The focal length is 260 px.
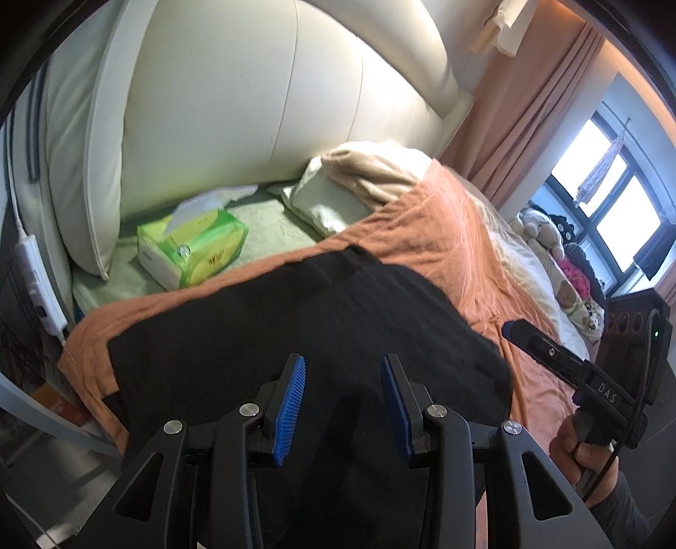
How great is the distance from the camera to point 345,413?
5.42 inches

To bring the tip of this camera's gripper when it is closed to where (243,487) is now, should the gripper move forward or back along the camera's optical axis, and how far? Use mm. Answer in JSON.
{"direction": "back", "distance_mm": 87}

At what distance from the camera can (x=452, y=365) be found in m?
0.192

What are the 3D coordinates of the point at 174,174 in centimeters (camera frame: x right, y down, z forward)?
(-21.0, -15.1, 25.8)

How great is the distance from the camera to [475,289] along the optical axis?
59.0cm

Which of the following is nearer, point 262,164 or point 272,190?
point 262,164

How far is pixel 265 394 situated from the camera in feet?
0.277

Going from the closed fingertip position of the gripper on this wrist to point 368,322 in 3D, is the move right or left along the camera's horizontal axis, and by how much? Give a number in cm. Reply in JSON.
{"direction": "right", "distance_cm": 2.3}

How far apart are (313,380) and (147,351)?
104 mm

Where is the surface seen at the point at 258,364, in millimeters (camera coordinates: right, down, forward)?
(-47, 42, 143)

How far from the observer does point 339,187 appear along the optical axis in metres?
0.454

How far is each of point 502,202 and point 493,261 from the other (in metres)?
0.839

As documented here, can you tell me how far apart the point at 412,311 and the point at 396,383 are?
14.8cm

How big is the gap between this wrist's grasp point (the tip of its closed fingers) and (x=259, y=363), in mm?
48

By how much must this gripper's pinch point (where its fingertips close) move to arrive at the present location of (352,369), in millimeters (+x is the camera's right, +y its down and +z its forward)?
(9, 15, 33)

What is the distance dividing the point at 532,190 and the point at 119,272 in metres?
1.848

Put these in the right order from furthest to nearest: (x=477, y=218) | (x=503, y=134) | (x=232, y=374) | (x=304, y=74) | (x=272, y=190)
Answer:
(x=503, y=134), (x=477, y=218), (x=272, y=190), (x=304, y=74), (x=232, y=374)

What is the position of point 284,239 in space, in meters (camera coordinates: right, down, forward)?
(-0.093, -0.092, 0.435)

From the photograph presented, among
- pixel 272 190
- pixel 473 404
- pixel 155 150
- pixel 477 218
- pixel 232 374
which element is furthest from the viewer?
pixel 477 218

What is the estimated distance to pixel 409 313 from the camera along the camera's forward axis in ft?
0.738

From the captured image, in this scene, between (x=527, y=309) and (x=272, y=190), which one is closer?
(x=272, y=190)

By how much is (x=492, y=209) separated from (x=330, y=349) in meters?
1.354

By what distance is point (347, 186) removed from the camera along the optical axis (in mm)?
444

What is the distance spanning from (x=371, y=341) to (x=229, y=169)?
0.325 metres

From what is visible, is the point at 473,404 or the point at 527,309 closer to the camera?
the point at 473,404

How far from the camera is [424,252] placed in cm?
43.1

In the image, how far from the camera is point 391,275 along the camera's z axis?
0.858 feet
